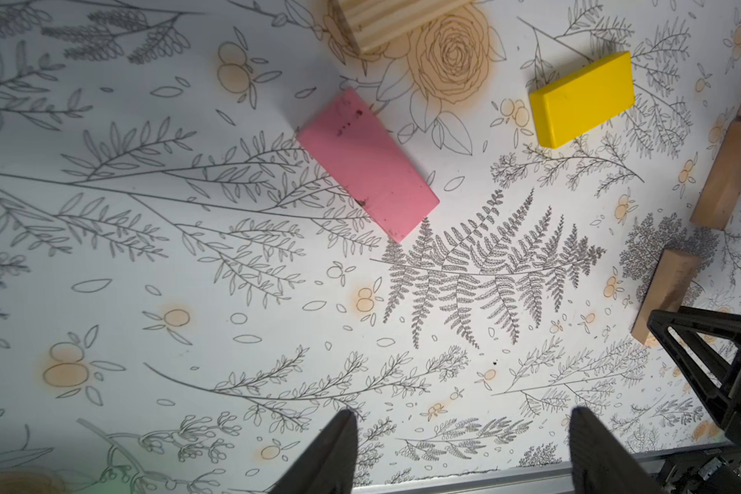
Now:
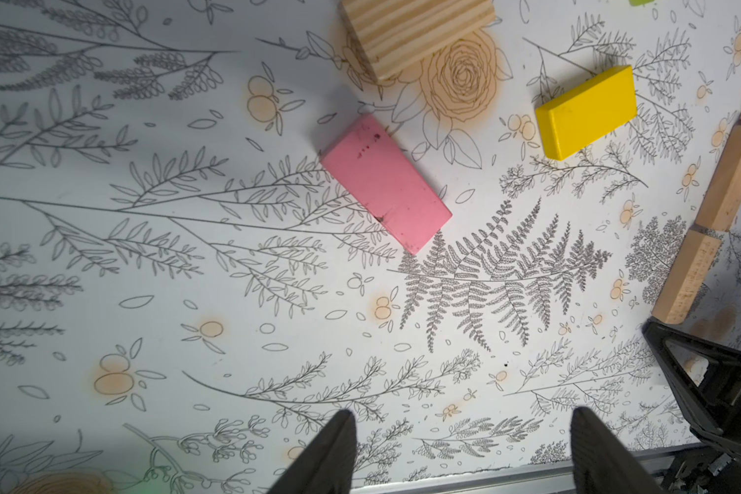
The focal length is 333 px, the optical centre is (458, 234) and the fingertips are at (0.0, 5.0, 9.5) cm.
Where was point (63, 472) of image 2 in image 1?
[9, 471]
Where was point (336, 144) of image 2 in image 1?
[314, 119]
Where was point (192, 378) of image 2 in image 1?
[155, 370]
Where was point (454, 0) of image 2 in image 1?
out of view
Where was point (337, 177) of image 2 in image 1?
[316, 157]
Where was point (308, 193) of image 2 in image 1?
[284, 173]
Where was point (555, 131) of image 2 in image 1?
[549, 117]
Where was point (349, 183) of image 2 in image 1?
[328, 163]
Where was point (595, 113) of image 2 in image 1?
[591, 100]
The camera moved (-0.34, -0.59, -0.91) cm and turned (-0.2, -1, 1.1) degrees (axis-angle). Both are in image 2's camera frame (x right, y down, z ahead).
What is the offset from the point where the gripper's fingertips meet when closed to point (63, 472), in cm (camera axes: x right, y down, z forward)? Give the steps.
In image 1: (9, 471)
Lens distortion: small
Without the rotation = (9, 471) rotated by (0.2, 1, -1.1) degrees = (31, 472)
Disparity in x = 31 - 63 = -32 px
Pixels from centre = 31 - 458 = -427 px
Depth = (focal length * move right - pixels from centre * move ahead) / disparity = (333 * (-0.34) - (-427) * (-0.91)) / (-32) = (-113.22 - 388.57) / (-32) = -501.79 / (-32) = 15.7 cm
Right of the camera: about -18.7 cm
Down from the camera: about 10.5 cm
Offset = (right, down, depth) - fingertips = (-18.7, 10.5, 15.7) - (0.0, 5.0, 9.5) = (-18.7, 5.5, 6.2) cm
Is that point where the fingertips would close? no
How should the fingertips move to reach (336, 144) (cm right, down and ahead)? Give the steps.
In image 1: (314, 119)
Lens distortion: small
Without the rotation = (314, 119) rotated by (0.2, 1, -1.1) degrees = (319, 121)
Disparity in y = 121 - 144 = -23 px
Pixels from centre = 121 - 234 = -113 px
Depth = (focal length * move down - pixels from centre * move ahead) / disparity = (333 * (-0.59) - (-113) * (-0.91)) / (-23) = (-196.47 - 102.83) / (-23) = -299.3 / (-23) = 13.0 cm
Right of the camera: about -4.8 cm
Down from the camera: about -3.3 cm
Offset = (right, down, depth) - fingertips = (-4.8, -3.3, 13.0) - (0.0, 5.0, 9.5) = (-4.8, -8.3, 3.5) cm
Is that point where the fingertips would close? no
